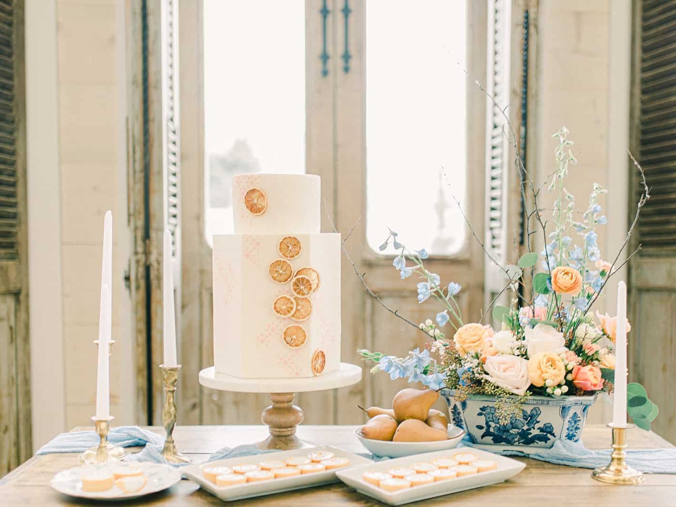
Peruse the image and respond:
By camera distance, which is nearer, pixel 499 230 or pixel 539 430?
pixel 539 430

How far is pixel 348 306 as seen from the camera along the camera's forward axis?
2507 mm

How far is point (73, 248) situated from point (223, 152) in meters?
0.66

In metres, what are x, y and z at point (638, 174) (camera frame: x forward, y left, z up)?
(2.34, -1.05, 0.28)

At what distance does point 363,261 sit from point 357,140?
45 cm

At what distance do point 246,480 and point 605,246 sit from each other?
1.69 meters

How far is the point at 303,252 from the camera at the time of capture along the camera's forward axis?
49.2 inches

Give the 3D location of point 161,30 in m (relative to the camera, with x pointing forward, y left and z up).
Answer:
(2.34, 0.61, 0.78)

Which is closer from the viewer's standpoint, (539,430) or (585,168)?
(539,430)

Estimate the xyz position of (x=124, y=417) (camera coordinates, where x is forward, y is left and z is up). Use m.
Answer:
(2.26, 0.72, -0.55)

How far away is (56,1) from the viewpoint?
7.26 ft

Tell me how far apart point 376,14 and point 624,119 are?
0.98 metres

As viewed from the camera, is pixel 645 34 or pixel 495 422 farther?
pixel 645 34

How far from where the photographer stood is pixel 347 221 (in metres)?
2.48

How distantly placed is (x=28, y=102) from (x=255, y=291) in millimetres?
1429

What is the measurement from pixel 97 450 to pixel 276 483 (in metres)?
0.36

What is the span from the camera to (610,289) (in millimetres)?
2256

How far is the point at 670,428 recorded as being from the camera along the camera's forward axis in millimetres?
2230

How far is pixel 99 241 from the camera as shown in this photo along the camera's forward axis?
2233 millimetres

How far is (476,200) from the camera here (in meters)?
2.55

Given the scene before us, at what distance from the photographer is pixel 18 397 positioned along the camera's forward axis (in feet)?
7.29
